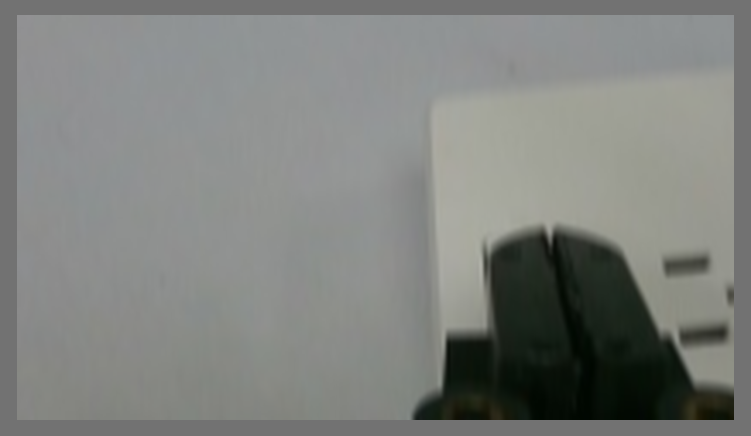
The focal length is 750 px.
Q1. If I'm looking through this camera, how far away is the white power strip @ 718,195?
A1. Roughly 12.3 cm.

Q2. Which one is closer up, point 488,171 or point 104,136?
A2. Point 488,171.

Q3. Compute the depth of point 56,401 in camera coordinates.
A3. Roughly 15.4 cm.

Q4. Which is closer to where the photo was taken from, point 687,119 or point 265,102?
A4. Point 687,119.

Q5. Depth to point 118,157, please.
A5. Roughly 18.6 cm.

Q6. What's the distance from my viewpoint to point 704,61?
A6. Roughly 17.1 cm.

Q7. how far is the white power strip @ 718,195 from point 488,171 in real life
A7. Roughly 4.1 cm.

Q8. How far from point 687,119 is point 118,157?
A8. Roughly 12.9 cm.

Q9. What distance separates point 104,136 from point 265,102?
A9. Roughly 3.9 cm.

